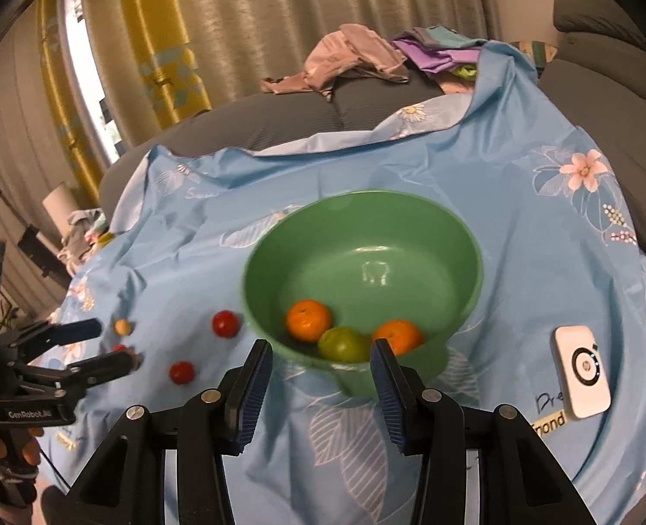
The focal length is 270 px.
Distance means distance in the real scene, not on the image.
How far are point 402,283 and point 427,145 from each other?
0.341 m

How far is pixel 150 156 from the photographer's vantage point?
0.554 metres

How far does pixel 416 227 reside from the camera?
27.9cm

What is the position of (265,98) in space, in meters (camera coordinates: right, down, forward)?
(-0.146, -0.425, 0.583)

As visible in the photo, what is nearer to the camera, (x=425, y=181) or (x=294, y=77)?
(x=425, y=181)

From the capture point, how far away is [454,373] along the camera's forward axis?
189 mm

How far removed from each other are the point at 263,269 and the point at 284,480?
0.188 m

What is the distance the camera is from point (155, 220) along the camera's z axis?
1.834 ft

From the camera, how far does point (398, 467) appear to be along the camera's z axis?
0.475 ft

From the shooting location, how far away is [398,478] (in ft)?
0.451

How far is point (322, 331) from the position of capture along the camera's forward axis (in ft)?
0.763

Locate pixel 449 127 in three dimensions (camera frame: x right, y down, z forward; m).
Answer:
(0.271, -0.297, 0.478)

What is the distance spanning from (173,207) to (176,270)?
273 mm

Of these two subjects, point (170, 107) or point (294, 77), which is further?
point (170, 107)

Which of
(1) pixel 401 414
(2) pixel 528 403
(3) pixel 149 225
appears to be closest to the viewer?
(1) pixel 401 414

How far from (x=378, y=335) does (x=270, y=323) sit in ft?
0.309

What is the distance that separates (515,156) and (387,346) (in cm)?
57.3

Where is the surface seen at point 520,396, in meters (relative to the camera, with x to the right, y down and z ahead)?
(0.166, 0.110, 0.157)

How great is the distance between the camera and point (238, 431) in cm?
6.2

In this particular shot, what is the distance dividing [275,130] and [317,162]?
0.434 feet

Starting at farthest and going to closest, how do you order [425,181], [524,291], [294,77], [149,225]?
[294,77] → [149,225] → [425,181] → [524,291]

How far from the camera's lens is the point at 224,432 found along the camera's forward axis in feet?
0.199
